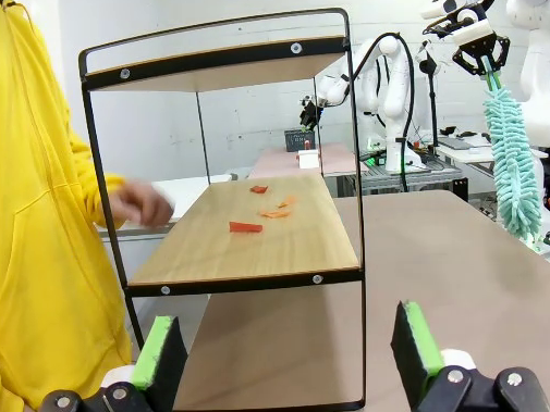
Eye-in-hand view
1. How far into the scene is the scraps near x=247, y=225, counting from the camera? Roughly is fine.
The camera is 432 mm from the scraps near x=247, y=225.
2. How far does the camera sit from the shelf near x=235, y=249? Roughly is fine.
That's 374 mm.
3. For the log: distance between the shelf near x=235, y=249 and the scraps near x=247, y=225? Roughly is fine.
About 62 mm, straight-line.
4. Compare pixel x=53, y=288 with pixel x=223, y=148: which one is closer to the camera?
Pretty sure it's pixel x=53, y=288.
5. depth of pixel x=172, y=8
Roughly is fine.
3298 mm.
